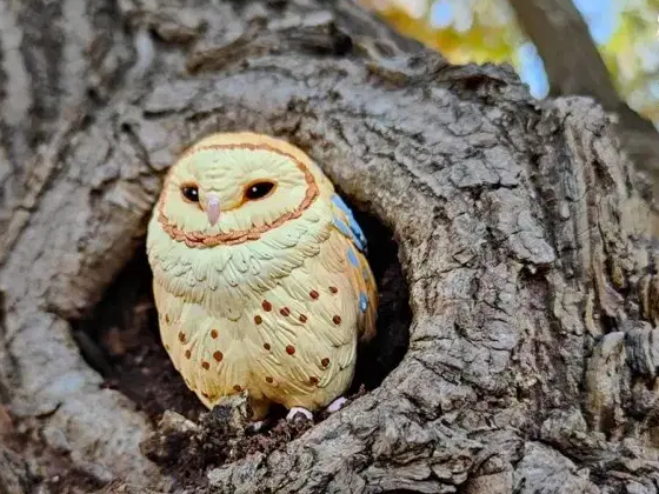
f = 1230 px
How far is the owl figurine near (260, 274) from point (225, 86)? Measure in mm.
64
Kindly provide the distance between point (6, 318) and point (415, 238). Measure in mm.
96
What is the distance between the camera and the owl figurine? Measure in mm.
241
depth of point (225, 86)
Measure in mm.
285
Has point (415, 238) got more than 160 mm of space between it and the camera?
Yes.
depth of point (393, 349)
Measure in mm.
256
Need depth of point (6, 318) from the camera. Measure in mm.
278
